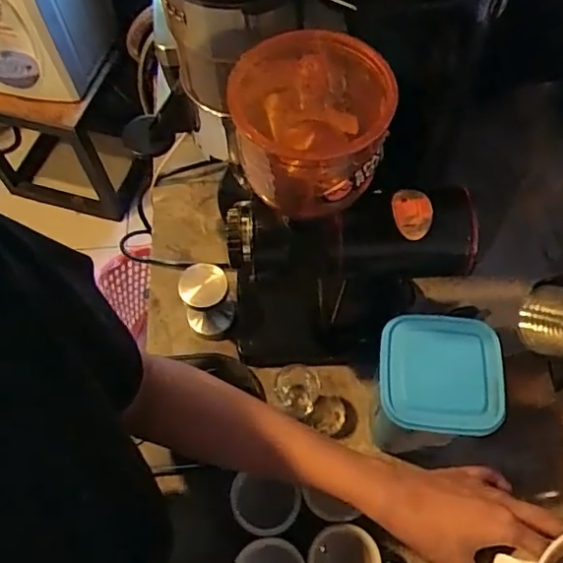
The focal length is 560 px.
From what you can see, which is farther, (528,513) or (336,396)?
(336,396)

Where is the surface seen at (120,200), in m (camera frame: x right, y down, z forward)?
(-0.466, -0.235, 1.626)

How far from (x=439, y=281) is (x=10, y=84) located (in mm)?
1109

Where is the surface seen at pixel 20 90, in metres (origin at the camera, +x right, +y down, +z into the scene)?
(-0.603, -0.442, 1.296)

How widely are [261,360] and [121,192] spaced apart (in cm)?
113.5

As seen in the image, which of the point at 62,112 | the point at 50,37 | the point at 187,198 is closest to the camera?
the point at 187,198

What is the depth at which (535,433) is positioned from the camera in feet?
2.458

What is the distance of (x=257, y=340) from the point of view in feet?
2.019

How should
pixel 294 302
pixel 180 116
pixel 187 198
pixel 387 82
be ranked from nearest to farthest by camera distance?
1. pixel 387 82
2. pixel 180 116
3. pixel 294 302
4. pixel 187 198

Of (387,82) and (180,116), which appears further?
(180,116)

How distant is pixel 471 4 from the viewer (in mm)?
443

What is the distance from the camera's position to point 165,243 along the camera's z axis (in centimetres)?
69.2

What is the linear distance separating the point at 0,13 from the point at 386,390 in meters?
1.121

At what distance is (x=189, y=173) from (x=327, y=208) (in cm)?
37.4

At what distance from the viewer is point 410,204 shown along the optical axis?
468 mm

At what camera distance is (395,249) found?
49.4cm

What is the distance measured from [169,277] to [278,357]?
163 mm

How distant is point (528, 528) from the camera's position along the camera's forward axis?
0.432 m

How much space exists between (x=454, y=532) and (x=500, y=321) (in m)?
0.291

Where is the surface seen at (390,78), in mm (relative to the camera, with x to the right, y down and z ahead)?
(69, -129, 358)

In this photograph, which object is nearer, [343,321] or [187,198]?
[343,321]

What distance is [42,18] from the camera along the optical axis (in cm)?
117.9

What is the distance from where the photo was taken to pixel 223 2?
39.2 centimetres
